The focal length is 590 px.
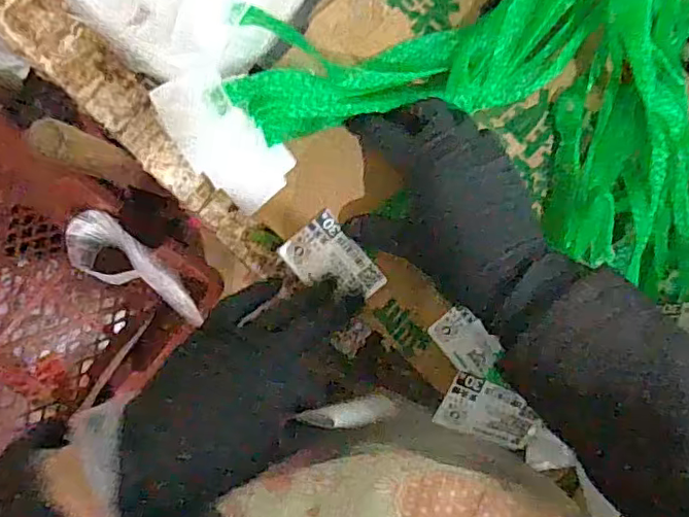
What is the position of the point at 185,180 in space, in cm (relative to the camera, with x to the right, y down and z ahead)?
(-9.8, -4.9, 37.4)

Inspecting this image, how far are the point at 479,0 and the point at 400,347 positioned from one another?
22.5 cm

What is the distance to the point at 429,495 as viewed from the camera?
26.7cm

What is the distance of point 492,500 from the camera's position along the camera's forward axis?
280 mm

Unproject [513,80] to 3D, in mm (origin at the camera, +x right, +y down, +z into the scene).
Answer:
(105, -111, 358)

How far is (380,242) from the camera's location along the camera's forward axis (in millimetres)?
375

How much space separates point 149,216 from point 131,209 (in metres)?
0.023

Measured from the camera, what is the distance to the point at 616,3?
0.338 metres

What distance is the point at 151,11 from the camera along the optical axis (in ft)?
1.131

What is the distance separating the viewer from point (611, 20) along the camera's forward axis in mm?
342

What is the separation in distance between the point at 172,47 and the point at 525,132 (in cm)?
22.1

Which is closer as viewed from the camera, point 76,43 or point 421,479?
point 421,479

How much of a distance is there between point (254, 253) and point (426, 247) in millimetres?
110

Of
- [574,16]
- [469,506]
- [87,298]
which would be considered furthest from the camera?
[87,298]

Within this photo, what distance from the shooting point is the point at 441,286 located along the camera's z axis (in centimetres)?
37.6

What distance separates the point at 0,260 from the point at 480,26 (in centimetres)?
67.8

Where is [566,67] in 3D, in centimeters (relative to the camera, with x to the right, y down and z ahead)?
(14.3, -12.2, 36.5)

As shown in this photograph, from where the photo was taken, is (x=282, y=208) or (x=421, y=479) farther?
(x=282, y=208)

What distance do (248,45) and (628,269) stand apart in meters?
0.276

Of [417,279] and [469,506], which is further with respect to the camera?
[417,279]

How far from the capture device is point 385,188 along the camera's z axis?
1.228ft

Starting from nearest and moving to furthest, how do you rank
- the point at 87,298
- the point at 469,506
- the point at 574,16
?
the point at 469,506 → the point at 574,16 → the point at 87,298

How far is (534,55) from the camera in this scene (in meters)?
0.358
